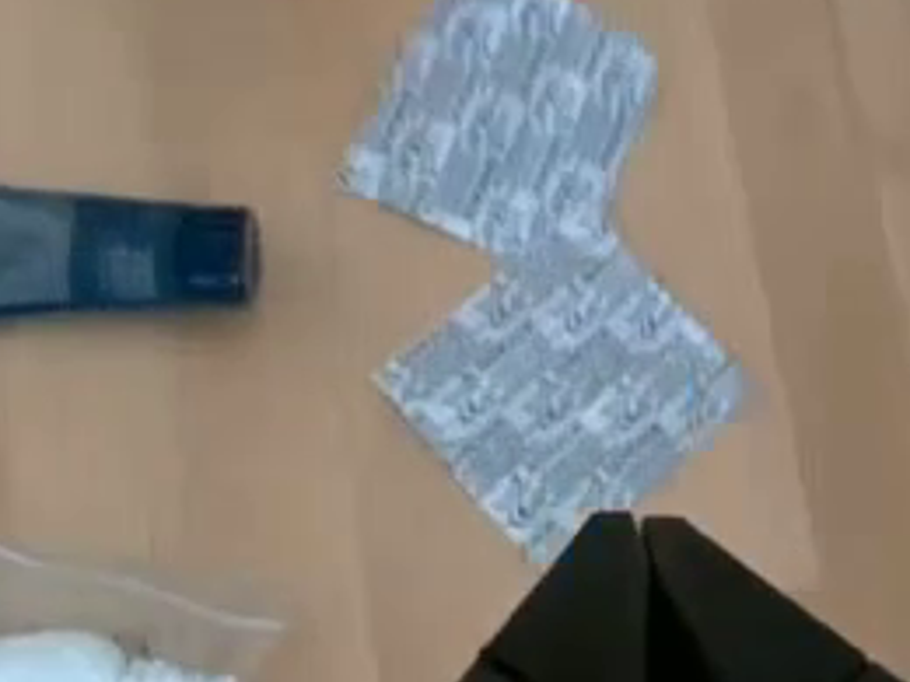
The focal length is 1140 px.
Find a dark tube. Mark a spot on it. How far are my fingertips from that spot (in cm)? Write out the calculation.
Where the fingertips would meet: pixel (651, 570), depth ≈ 10.9 cm
Dark tube: pixel (5, 253), depth ≈ 31.8 cm
Ahead = object depth - fingertip depth = 31.8 - 10.9 = 20.9 cm
Right of the fingertips ≈ -16.1 cm
Down from the fingertips ≈ -5.3 cm
Total distance = sqrt(ahead^2 + right^2 + down^2) = sqrt(20.9^2 + (-16.1)^2 + (-5.3)^2) = 26.9 cm
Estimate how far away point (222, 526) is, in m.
0.326
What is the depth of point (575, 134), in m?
0.375
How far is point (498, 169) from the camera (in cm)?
36.8
